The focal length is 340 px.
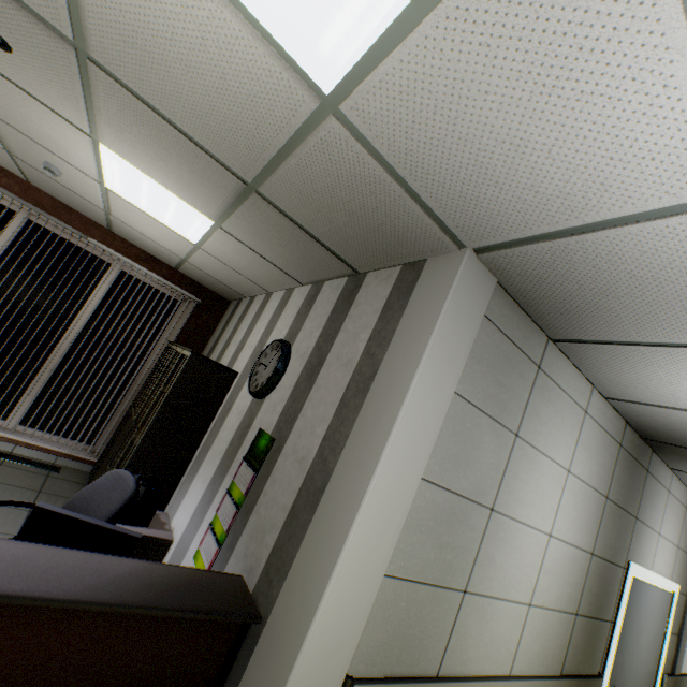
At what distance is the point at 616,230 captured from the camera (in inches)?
52.5

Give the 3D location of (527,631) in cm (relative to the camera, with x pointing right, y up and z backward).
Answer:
(129, -202, -241)

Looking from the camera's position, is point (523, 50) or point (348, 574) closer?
point (523, 50)

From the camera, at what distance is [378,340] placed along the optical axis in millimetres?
2111

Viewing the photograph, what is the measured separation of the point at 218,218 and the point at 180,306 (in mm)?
3359

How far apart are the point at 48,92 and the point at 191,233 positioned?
147 centimetres

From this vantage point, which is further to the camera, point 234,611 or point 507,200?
point 234,611

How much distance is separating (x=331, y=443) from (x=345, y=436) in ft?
0.38

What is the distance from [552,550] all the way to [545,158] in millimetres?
2693

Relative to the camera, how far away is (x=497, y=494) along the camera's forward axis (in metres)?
2.14

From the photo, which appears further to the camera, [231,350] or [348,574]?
[231,350]

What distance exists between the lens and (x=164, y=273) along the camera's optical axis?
217 inches

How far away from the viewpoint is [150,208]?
3.44 meters

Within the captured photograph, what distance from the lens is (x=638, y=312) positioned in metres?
1.71

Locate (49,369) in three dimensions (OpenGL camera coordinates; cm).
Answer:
(-419, -38, -491)

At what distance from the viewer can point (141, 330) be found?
554 centimetres

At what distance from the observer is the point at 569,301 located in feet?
6.13

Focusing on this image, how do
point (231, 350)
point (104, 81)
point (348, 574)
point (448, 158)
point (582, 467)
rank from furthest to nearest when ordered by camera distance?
point (231, 350) → point (582, 467) → point (104, 81) → point (348, 574) → point (448, 158)

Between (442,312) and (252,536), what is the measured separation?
1.75 m

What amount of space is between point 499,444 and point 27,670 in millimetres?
2352

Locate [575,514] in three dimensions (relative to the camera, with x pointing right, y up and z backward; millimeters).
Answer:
(1839, -1355, -2719)

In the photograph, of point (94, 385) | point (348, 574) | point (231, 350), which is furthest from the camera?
point (94, 385)

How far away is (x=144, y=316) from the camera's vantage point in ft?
18.2
